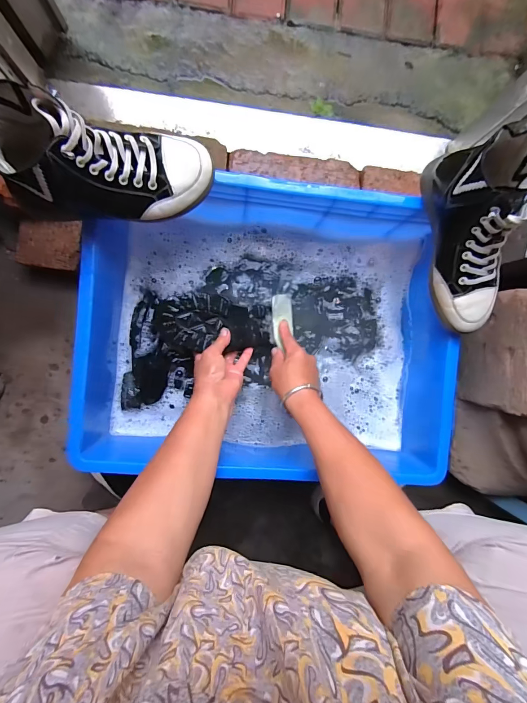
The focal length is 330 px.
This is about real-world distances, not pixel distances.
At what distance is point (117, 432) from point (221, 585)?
353 millimetres

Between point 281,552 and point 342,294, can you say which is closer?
point 342,294

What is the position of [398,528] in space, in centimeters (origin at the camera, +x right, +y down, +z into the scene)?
(12.8, 16.8, 31.6)

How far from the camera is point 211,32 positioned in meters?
0.617

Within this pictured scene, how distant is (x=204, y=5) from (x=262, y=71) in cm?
15.1

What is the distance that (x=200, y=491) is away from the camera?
381 mm

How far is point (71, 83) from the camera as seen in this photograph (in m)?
0.597

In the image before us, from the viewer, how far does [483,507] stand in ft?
2.177

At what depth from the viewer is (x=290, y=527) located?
71.9 centimetres

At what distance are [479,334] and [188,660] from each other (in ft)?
2.092

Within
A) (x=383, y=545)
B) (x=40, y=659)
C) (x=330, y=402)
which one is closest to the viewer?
(x=40, y=659)

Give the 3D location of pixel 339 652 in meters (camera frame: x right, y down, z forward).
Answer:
(0.050, 0.198, 0.219)

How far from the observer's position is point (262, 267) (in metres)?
0.586

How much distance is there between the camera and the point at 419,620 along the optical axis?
0.237 m

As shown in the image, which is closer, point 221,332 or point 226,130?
point 221,332

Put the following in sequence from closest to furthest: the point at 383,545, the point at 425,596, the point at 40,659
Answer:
the point at 40,659
the point at 425,596
the point at 383,545

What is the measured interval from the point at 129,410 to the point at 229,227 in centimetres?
34.9

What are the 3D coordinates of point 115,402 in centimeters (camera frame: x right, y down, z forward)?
(-24.2, 8.3, 54.4)

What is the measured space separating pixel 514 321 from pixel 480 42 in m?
0.579

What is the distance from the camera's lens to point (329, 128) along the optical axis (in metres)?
0.636

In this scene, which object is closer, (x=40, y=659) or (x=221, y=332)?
(x=40, y=659)

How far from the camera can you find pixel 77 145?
1.041ft

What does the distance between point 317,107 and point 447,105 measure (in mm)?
270
